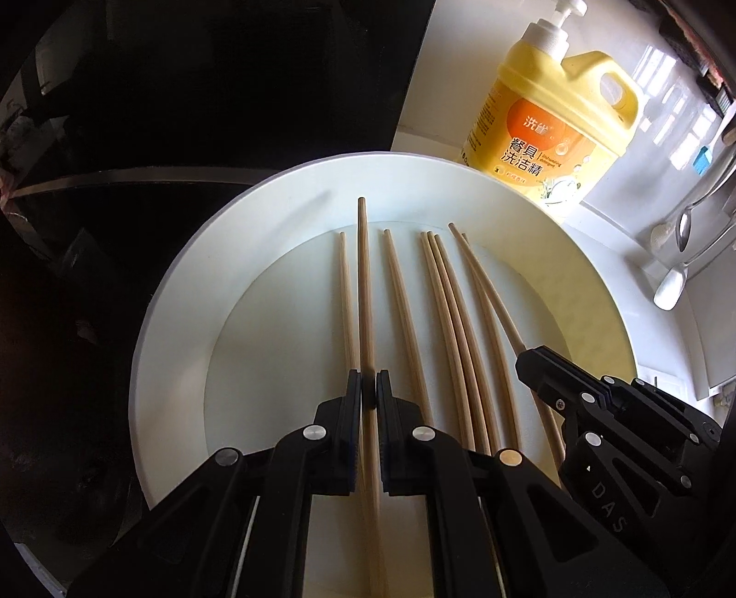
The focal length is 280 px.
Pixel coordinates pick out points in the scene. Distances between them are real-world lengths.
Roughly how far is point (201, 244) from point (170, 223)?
144 mm

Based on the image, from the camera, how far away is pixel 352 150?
0.687 feet

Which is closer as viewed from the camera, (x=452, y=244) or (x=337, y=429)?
(x=337, y=429)

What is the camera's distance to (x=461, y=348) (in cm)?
16.8

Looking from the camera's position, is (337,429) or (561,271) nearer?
(337,429)

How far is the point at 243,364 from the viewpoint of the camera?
5.60 inches

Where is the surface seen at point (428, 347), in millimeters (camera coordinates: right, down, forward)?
(36, 24, 166)

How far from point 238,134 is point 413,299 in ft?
0.674

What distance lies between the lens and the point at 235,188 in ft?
0.744

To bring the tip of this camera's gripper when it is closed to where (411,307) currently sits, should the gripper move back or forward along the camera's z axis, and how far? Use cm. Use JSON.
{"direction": "forward", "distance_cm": 4.6}

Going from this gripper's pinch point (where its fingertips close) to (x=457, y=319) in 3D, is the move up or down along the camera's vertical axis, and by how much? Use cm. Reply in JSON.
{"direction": "up", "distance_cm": 2.7}

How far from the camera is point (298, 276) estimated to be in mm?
171

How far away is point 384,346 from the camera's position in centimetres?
16.2

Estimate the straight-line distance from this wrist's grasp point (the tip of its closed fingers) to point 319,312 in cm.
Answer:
5.4

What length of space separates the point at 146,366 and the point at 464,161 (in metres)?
0.269

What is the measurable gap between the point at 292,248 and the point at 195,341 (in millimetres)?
87

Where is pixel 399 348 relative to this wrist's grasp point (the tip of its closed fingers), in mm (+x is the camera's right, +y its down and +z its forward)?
(19, -11, 32)

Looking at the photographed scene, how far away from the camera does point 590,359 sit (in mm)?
167

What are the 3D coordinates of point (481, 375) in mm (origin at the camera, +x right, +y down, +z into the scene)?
(70, 42, 162)

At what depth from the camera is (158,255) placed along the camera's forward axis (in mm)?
184

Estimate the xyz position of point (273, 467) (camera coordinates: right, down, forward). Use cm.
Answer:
(-2.5, 4.2, 6.2)

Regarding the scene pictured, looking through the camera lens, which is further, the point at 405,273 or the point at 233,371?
the point at 405,273

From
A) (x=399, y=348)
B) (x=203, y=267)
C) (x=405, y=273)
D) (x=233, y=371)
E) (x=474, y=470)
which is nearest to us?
(x=474, y=470)

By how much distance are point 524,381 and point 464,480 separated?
91mm

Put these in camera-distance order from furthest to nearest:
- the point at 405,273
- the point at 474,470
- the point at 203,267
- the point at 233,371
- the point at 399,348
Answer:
the point at 405,273, the point at 399,348, the point at 233,371, the point at 203,267, the point at 474,470

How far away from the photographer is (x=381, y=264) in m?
0.185

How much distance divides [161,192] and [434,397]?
1.023 feet
